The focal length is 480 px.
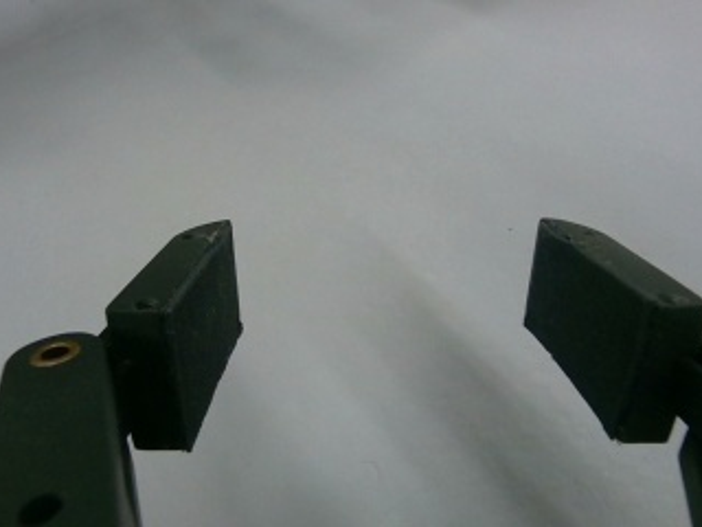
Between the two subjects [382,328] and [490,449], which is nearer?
[490,449]

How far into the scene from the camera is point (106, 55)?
11.20 inches

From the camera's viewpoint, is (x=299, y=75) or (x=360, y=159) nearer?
(x=360, y=159)

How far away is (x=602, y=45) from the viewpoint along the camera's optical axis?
197 mm

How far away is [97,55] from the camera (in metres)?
0.29

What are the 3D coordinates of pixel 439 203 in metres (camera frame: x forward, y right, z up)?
(0.170, 0.032, 0.022)

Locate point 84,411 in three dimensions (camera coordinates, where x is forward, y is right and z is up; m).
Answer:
(0.059, -0.033, -0.018)

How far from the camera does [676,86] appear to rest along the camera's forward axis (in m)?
0.18

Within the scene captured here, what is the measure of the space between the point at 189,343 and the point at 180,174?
0.15m

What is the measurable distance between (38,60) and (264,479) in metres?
0.31

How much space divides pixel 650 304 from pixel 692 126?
0.13 m

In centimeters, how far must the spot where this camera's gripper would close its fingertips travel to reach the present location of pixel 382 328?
3.8

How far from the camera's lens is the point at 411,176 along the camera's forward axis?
0.591ft

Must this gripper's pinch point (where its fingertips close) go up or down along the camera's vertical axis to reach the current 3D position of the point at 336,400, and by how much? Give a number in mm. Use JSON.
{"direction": "down", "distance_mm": 32}

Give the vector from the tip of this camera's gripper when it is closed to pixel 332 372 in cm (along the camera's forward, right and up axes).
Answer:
(3.2, -1.4, -2.4)

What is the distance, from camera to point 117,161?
0.23m

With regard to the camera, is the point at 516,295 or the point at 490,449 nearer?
the point at 490,449

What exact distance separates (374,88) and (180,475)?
16.9 cm

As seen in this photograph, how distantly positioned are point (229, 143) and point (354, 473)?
151 millimetres

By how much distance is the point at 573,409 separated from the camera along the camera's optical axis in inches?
4.85

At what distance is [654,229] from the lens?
146 millimetres

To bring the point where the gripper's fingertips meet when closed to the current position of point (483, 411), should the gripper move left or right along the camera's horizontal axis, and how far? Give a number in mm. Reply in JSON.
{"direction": "right", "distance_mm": 27}

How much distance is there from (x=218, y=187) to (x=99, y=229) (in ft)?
0.18

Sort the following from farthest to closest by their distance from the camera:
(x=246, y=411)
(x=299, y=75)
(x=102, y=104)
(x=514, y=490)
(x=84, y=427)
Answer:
(x=102, y=104) > (x=299, y=75) > (x=246, y=411) > (x=514, y=490) > (x=84, y=427)

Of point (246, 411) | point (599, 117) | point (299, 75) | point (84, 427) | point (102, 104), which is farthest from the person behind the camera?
point (102, 104)

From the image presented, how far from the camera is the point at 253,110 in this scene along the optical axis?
223 mm

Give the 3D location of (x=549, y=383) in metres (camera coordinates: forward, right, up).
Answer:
(0.128, 0.054, -0.032)
